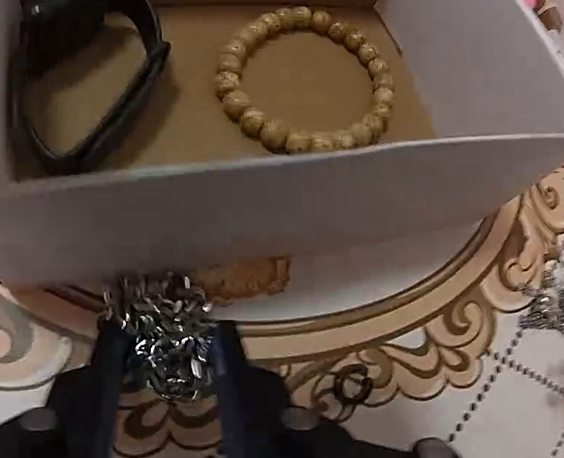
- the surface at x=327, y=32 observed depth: 0.191 meters
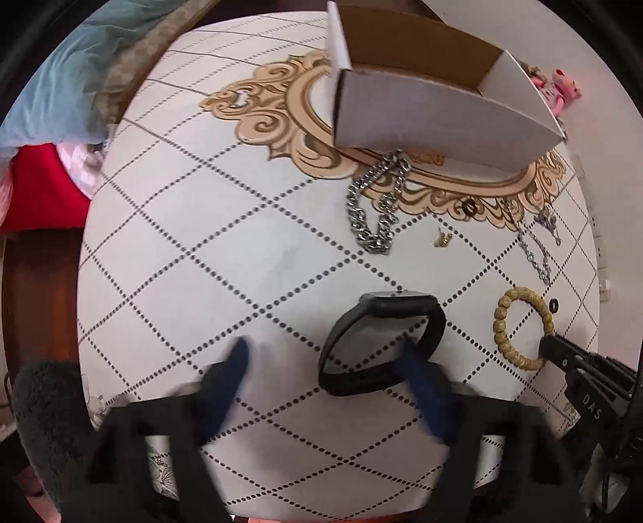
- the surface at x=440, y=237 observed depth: 0.154 meters
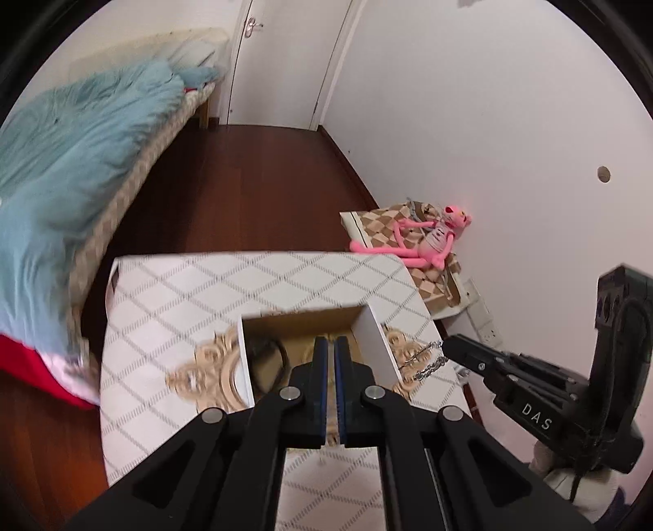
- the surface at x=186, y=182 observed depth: 1.203 meters
